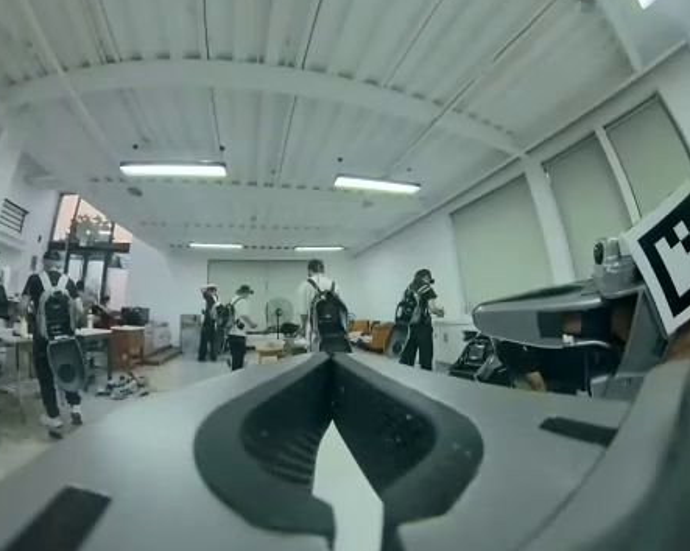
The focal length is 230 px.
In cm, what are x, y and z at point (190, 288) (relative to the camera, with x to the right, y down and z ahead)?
(-424.4, 47.6, 583.0)

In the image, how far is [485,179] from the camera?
336.1 centimetres

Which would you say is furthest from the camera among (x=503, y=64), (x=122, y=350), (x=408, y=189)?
(x=122, y=350)

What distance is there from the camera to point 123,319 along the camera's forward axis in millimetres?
4809

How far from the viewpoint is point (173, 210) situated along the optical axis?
149.26 inches

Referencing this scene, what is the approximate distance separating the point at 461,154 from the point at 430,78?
1513 millimetres

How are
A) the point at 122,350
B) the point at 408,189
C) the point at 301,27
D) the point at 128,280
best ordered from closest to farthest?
the point at 301,27, the point at 408,189, the point at 122,350, the point at 128,280

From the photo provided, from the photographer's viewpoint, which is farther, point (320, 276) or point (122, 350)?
point (122, 350)

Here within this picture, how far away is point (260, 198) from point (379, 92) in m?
2.657

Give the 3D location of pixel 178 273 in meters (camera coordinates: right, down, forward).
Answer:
(-4.612, 0.059, 5.712)

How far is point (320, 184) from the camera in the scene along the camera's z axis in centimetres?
350.1

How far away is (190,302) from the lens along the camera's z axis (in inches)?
229.34

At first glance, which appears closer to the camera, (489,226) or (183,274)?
(489,226)

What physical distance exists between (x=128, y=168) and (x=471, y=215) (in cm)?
506.5

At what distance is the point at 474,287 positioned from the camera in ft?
12.925

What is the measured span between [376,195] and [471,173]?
1646 mm

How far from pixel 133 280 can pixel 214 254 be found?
2.524 meters

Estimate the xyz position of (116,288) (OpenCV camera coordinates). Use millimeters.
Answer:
(-6480, 627, 5099)

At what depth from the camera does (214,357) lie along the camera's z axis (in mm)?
5254

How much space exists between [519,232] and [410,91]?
267.2 cm

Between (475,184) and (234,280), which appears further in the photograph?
(234,280)

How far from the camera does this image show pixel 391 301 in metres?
6.105

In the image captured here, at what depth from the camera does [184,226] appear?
183.42 inches
